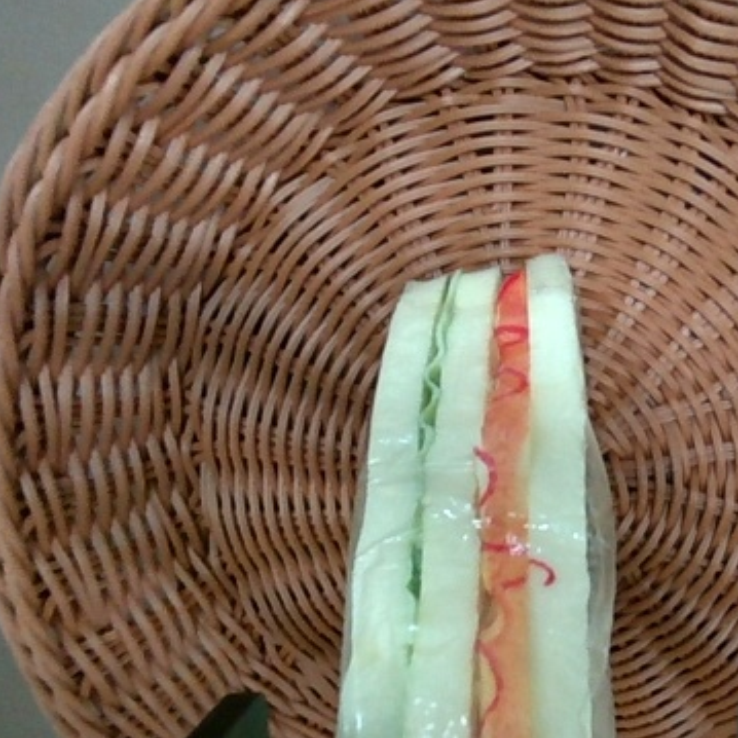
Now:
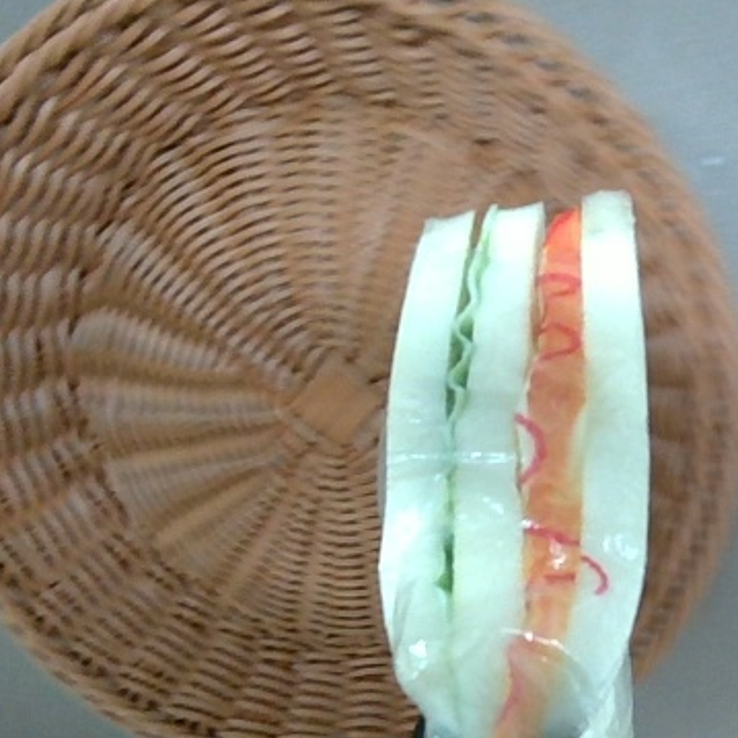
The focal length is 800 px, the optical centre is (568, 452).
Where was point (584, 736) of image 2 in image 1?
moved
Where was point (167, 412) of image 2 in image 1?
[302, 431]
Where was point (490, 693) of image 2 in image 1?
moved
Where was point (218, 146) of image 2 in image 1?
[472, 116]
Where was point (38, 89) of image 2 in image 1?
out of view
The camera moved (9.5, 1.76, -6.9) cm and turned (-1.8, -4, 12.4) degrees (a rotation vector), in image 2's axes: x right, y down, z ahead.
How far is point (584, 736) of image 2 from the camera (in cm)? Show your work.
In image 1: it moved, so can't triangulate
Estimated depth ≈ 12.9 cm
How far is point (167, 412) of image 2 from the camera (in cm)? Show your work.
In image 1: (302, 431)
Lens distortion: small
Corrected for the turn = (302, 431) rotated by (1.8, 4, -12.4) degrees = (361, 457)
Disparity in x = 361 - 167 = 194 px
Pixels from centre = 361 - 568 = -207 px
Depth = (focal length × move right - pixels from centre × move ahead) / disparity = (800 × 9.5 - (-207) × (-6.9)) / 194 = (7600 - 1428.3) / 194 = 6171.7 / 194 = 31.8 cm
